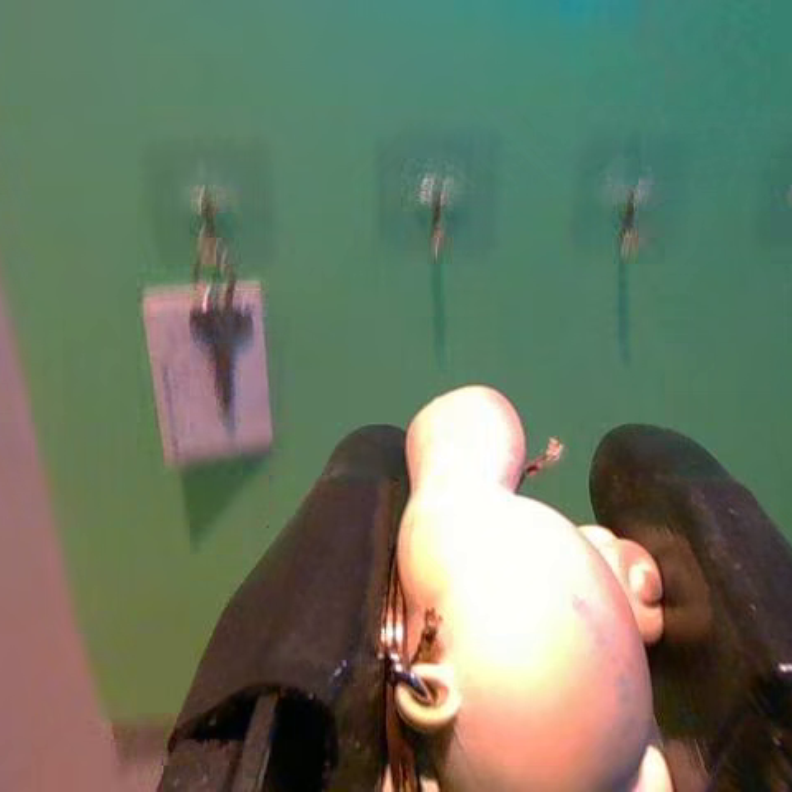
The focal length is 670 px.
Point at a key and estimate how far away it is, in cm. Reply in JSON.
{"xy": [220, 325], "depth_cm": 31.2}
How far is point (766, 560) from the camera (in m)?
0.065
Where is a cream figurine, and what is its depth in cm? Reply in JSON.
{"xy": [532, 609], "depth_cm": 6.1}
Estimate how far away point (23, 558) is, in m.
0.376
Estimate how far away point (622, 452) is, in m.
0.091
